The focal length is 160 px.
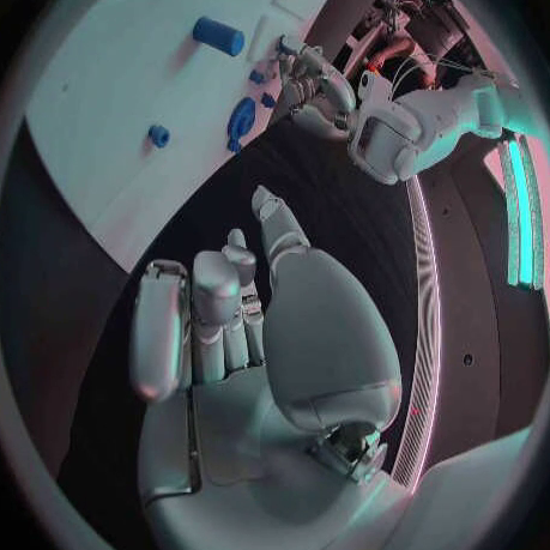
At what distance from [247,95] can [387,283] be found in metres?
1.13

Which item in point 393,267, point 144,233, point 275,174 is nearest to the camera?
point 144,233

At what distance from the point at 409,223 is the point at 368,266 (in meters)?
1.18

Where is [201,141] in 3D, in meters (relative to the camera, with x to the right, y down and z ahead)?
(-0.097, -0.140, 0.170)

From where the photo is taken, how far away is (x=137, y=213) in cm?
13.0

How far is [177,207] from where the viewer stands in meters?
0.22

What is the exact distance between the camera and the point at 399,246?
1143mm

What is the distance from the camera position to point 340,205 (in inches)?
36.14

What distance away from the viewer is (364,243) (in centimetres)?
91.9

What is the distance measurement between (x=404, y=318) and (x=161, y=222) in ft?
4.50

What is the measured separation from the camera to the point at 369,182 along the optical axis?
3.918ft

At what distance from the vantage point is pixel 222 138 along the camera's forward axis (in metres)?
0.21

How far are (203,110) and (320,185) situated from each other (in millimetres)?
885

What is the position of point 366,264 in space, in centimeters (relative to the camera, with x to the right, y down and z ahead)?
(55.1, -5.0, 87.8)

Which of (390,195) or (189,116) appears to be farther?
(390,195)

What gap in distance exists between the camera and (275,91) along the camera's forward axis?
0.25 m

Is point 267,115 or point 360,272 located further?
point 360,272

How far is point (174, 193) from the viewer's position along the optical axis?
0.18 m

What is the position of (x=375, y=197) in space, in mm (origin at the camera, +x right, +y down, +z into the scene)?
(879, -540, 1169)

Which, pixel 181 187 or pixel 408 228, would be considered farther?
pixel 408 228

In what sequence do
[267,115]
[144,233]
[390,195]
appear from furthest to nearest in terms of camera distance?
1. [390,195]
2. [267,115]
3. [144,233]

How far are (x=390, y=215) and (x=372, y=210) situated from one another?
33.6 cm

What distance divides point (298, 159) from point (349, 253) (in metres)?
0.54
